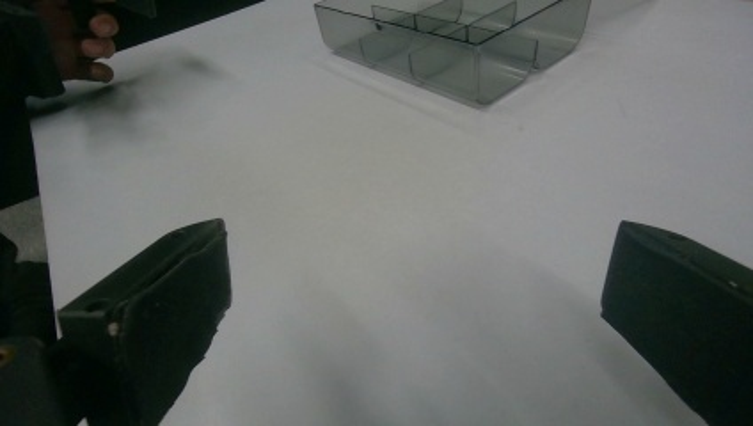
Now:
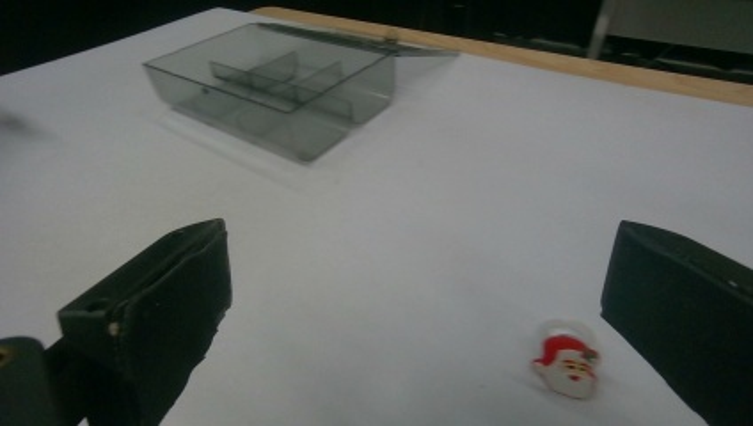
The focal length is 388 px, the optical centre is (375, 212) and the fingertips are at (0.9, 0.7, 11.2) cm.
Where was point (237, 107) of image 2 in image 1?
[408, 46]
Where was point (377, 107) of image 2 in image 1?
[562, 51]
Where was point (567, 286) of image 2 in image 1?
out of view
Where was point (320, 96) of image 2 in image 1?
[498, 35]
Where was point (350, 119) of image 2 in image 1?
[532, 63]
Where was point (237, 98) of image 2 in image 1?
[414, 32]
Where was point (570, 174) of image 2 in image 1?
out of view
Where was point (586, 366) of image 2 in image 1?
out of view
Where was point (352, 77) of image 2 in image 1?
[529, 18]
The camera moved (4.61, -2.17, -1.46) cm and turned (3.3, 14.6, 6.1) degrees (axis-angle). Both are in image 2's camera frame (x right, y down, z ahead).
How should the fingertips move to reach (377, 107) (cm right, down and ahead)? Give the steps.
Match in image 1: (562, 51)
Lens distortion: small
Without the rotation = (562, 51) rotated by (-3.3, -14.6, -6.1) degrees = (434, 76)
Parallax in x = 434 - 377 = 57 px
Pixels from centre = 434 - 375 = 59 px
Depth = (focal length · move right - pixels from centre · move ahead) / parallax = (388 · 4.61 - 59 · (-1.46)) / 57 = (1788.68 - (-86.14)) / 57 = 1874.82 / 57 = 32.9 cm
Right of the camera = (x - centre x) · depth / focal length = (377 - 375) · 32.9 / 388 = 0.2 cm
Down from the camera = (y - centre y) · depth / focal length = (107 - 212) · 32.9 / 388 = -8.9 cm
Offset = (right, down, depth) - fingertips = (0.2, -8.9, 32.9) - (0.9, 0.7, 11.2) = (-0.7, -9.6, 21.7) cm
Is that point where the fingertips would close? no
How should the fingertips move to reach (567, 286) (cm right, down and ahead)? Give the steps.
Match in image 1: out of view, so can't triangulate
Depth by eye ≈ 19.4 cm
Right of the camera = (x - centre x) · depth / focal length = (567 - 375) · 19.4 / 388 = 9.6 cm
Down from the camera = (y - centre y) · depth / focal length = (286 - 212) · 19.4 / 388 = 3.7 cm
Offset = (right, down, depth) - fingertips = (9.6, 3.7, 19.4) - (0.9, 0.7, 11.2) = (8.7, 3.0, 8.2) cm
Is that point where the fingertips would close? no
